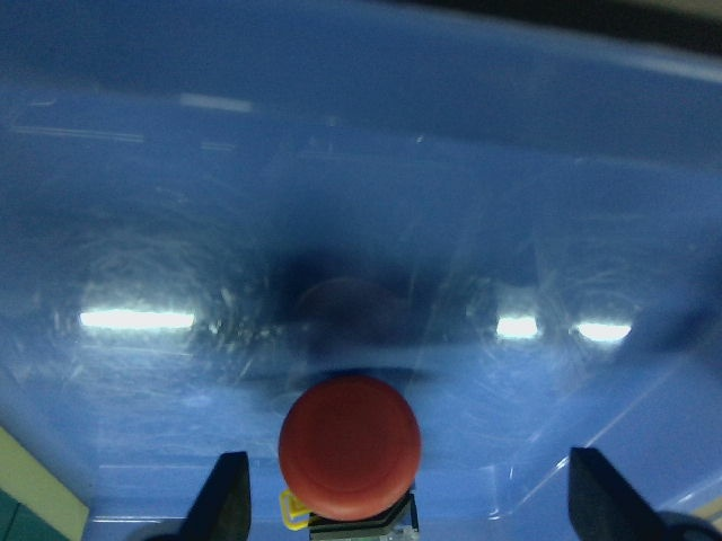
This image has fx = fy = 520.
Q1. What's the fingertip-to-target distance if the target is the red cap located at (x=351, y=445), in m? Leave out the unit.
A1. 0.032

